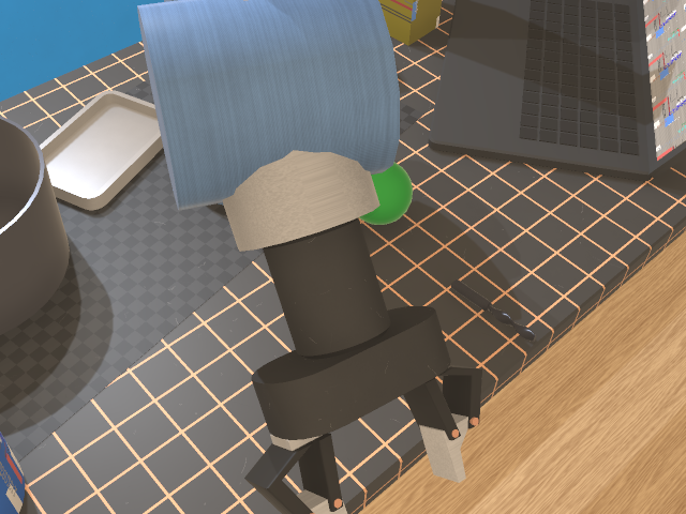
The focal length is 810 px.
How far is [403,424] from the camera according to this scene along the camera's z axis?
22.93 inches

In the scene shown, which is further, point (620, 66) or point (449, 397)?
point (620, 66)

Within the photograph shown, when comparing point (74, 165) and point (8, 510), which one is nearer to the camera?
point (8, 510)

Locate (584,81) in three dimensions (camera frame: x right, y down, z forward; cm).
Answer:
(24.8, -18.0, 83.6)

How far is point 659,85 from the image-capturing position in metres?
0.807

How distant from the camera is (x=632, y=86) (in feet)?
2.734

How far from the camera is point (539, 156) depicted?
29.91 inches

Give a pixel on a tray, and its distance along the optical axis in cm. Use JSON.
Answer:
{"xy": [102, 149], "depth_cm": 76.2}

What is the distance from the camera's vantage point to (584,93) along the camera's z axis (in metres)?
0.823

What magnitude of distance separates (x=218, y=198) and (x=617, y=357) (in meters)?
1.524

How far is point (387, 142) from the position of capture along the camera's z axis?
38.5 cm

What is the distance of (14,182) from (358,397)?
17.40 inches

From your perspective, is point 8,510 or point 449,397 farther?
point 8,510

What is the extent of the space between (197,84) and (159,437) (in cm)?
30.6

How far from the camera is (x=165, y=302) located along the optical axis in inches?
25.54

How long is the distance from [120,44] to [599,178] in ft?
2.487

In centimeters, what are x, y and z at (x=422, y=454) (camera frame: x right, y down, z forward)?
(5.8, 14.4, 59.1)

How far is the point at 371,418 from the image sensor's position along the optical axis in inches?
23.03
